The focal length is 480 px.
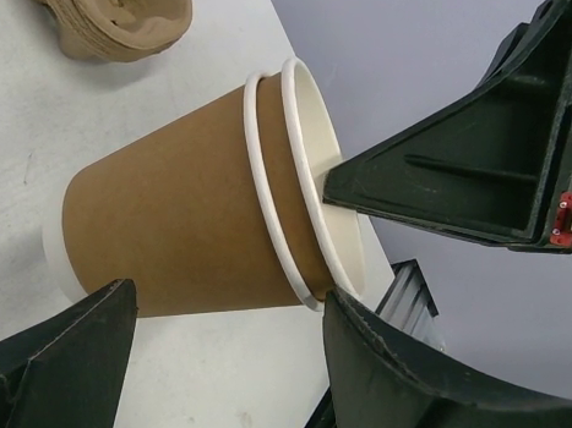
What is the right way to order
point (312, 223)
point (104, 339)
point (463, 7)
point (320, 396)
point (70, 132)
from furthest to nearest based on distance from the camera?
point (463, 7), point (320, 396), point (70, 132), point (312, 223), point (104, 339)

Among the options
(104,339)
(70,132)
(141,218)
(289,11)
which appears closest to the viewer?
(104,339)

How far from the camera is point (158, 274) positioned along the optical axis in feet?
0.53

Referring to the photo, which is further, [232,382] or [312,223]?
[232,382]

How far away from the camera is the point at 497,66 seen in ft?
0.73

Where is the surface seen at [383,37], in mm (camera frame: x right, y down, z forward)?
(116, -211, 599)

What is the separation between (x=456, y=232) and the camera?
215 mm

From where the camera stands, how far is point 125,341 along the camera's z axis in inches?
5.32

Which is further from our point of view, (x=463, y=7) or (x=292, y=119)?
(x=463, y=7)

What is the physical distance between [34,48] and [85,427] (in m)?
0.29

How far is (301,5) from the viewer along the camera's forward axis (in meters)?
0.62

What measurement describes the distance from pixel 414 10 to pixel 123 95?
14.66 inches

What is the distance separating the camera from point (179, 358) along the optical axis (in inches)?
13.23

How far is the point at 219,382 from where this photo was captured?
1.186 feet

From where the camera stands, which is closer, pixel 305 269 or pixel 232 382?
pixel 305 269

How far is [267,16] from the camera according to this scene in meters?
0.56

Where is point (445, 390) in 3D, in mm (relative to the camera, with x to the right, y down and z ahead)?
(23, 26, 71)

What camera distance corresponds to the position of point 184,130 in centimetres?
16.1

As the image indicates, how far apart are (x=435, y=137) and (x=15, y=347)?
173 millimetres

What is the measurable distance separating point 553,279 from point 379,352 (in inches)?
24.53

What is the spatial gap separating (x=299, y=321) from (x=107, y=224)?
32.1cm

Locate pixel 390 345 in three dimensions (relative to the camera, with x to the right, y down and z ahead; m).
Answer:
(0.020, 0.026, 0.095)

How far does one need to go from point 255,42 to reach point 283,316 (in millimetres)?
291
